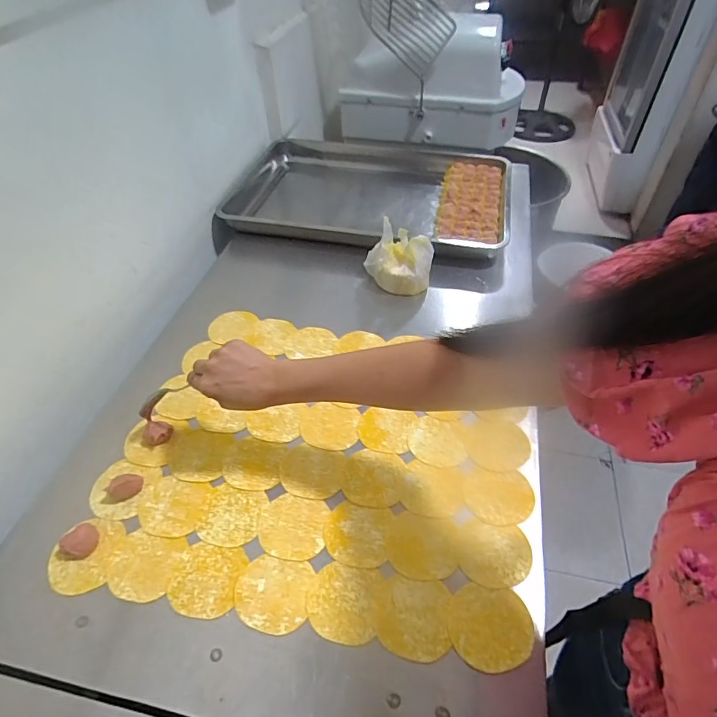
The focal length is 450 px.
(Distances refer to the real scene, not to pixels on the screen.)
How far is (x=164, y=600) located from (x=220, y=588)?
0.188 ft

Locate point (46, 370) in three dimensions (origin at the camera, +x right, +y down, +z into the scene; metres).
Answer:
(-0.423, 0.017, 0.633)

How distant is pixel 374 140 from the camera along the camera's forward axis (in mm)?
1347

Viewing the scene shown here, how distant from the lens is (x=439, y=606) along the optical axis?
1.534 ft

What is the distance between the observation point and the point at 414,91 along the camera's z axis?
1226mm

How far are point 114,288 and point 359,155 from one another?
27.48 inches

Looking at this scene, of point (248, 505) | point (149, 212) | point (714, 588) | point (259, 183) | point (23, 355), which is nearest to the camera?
point (714, 588)

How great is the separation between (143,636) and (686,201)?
162.7 cm

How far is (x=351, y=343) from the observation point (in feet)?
2.408

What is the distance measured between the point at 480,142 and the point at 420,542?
3.814 ft

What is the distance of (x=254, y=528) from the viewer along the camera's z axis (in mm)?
535

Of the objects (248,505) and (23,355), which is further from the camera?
(23,355)

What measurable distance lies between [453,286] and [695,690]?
0.668m

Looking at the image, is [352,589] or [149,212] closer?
[352,589]

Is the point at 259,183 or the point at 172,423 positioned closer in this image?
the point at 172,423

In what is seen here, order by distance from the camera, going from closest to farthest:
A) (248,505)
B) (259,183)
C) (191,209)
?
(248,505) < (191,209) < (259,183)

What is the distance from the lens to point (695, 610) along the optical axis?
0.692ft

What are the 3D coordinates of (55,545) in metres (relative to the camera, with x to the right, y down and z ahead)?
(-0.345, 0.213, 0.529)

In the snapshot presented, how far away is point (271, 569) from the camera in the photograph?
502 mm

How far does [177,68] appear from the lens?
33.03 inches

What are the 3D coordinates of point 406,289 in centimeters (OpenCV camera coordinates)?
(8.6, -12.1, 80.0)

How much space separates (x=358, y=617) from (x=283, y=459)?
0.212 m

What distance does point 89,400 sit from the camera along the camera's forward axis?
67.2 centimetres
